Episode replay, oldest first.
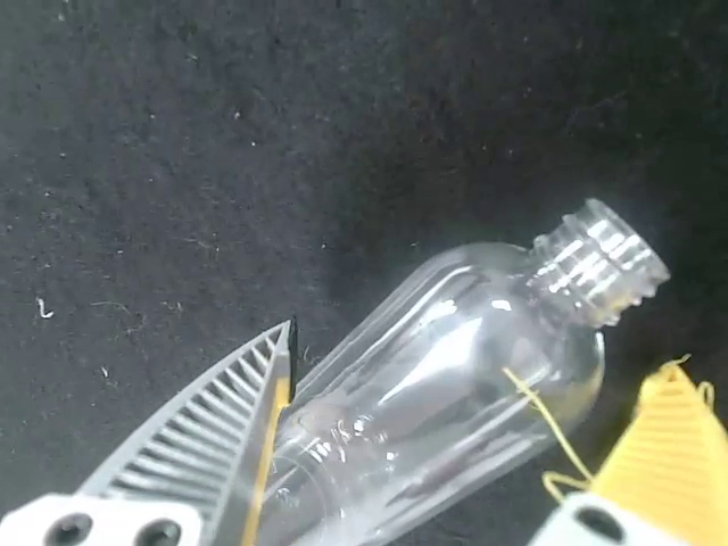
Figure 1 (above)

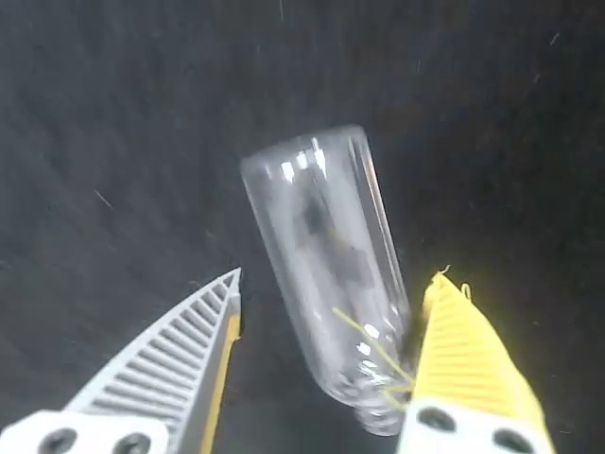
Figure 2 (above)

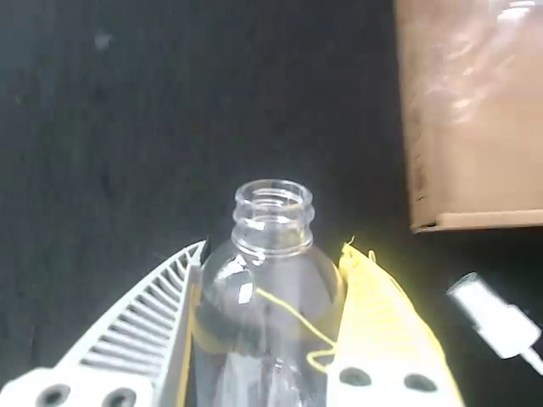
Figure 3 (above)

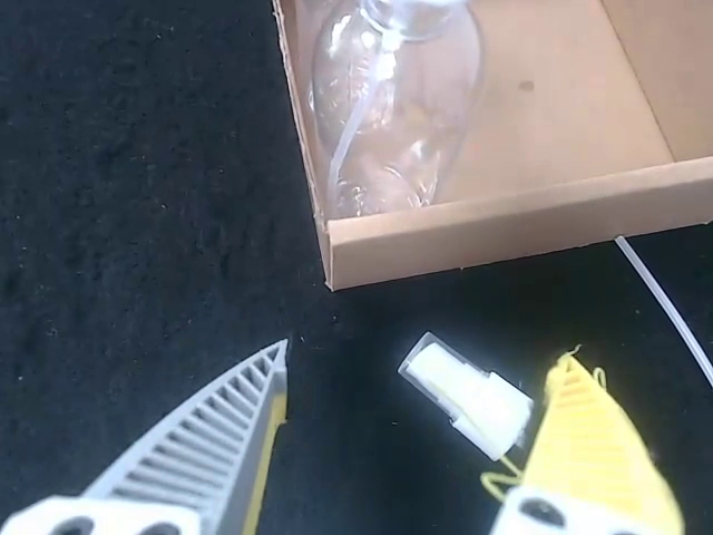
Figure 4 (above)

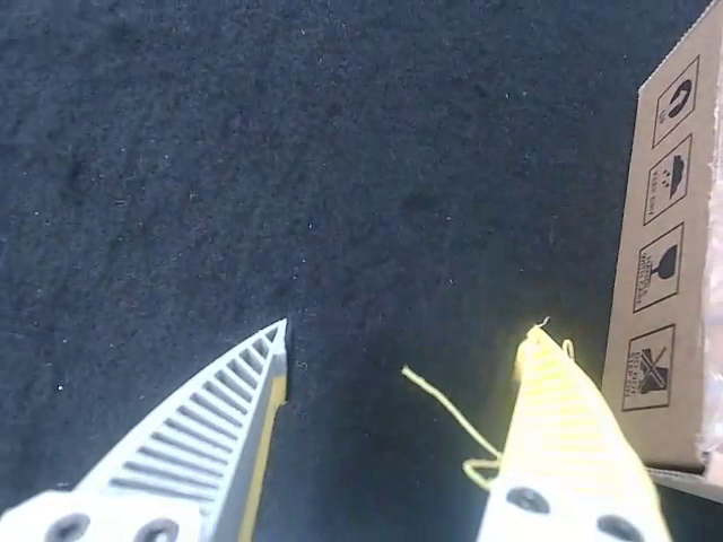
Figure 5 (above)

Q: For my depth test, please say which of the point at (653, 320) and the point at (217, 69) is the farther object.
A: The point at (217, 69).
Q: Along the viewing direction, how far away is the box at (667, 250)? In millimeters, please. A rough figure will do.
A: 159 millimeters.
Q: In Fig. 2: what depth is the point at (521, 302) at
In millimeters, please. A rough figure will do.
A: 172 millimeters.
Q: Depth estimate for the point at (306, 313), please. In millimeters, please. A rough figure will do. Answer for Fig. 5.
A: 176 millimeters.
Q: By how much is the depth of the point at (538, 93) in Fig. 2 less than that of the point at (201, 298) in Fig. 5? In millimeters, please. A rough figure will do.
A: 26 millimeters.
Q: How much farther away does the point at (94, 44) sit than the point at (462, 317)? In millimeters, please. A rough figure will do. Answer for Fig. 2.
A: 47 millimeters.
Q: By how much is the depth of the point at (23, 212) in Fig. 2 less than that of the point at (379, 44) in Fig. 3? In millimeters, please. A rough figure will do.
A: 73 millimeters.
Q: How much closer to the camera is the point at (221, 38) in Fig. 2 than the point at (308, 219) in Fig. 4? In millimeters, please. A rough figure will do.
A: 50 millimeters.
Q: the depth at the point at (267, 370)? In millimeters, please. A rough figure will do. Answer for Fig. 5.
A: 112 millimeters.
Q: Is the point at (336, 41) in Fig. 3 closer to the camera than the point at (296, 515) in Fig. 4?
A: No.
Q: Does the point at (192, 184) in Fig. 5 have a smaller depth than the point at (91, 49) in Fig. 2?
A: No.
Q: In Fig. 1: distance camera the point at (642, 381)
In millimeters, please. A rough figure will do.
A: 117 millimeters.
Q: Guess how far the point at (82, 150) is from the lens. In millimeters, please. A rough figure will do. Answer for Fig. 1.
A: 163 millimeters.
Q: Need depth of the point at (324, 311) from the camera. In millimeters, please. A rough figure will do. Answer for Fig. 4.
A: 189 millimeters.
